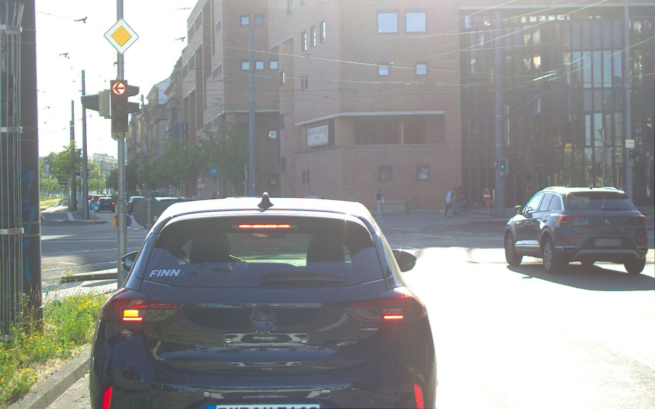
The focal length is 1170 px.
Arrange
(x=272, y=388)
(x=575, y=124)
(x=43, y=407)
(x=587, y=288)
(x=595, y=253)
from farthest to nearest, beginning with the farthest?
(x=575, y=124) > (x=595, y=253) > (x=587, y=288) > (x=43, y=407) > (x=272, y=388)

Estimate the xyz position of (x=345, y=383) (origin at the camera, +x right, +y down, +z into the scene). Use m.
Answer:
(0.09, 0.83, 5.29)

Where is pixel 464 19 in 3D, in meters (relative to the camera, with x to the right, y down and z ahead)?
(8.85, -11.46, 74.34)

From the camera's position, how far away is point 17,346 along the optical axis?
998cm

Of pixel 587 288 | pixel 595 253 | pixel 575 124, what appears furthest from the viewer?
pixel 575 124

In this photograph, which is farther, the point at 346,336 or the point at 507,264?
the point at 507,264

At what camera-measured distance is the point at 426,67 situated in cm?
7455

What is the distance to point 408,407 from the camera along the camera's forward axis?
5388 mm

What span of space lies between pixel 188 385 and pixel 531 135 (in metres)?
69.5

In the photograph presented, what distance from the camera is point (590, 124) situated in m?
75.5

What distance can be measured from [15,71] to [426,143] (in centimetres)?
6457

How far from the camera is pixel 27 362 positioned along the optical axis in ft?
31.4

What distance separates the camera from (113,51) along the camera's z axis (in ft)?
58.9

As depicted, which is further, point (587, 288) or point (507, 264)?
point (507, 264)

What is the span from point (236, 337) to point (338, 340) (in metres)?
0.48

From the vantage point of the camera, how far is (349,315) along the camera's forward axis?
532 centimetres

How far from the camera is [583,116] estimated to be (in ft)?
236

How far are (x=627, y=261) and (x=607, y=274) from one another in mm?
1047

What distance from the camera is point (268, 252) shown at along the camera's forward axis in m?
5.68

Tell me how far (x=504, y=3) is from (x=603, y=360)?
6588 cm

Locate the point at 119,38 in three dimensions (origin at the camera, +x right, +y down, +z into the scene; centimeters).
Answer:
(-318, -249, 1809)

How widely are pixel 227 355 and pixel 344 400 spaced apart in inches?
23.0

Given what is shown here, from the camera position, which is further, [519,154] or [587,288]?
[519,154]
